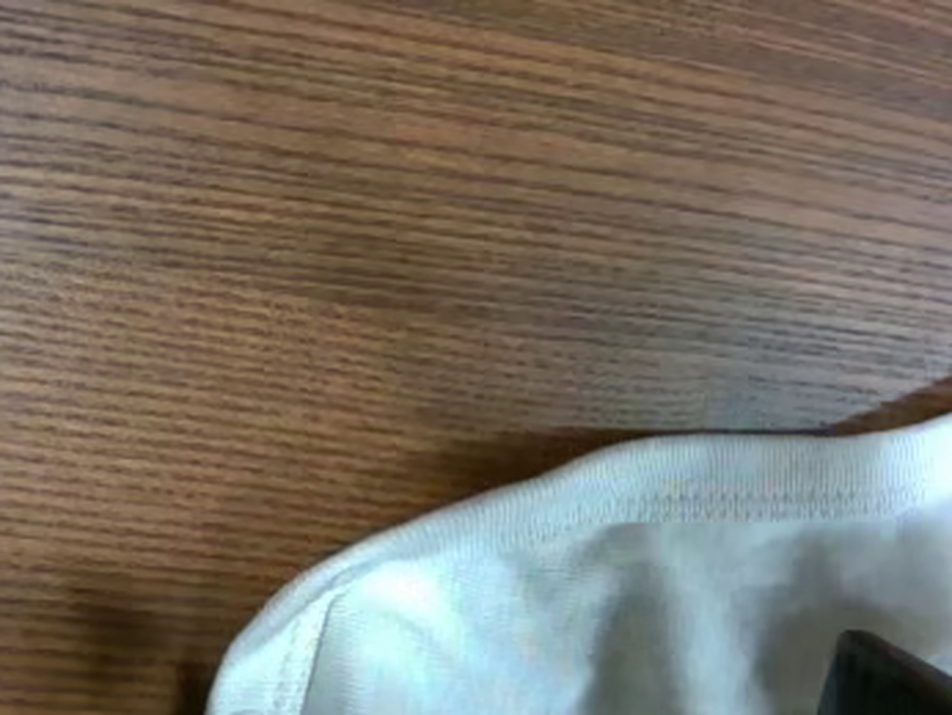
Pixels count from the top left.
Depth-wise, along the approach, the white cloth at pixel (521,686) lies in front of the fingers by 3.3 cm.
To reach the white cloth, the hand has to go right.
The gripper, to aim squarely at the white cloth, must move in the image down.
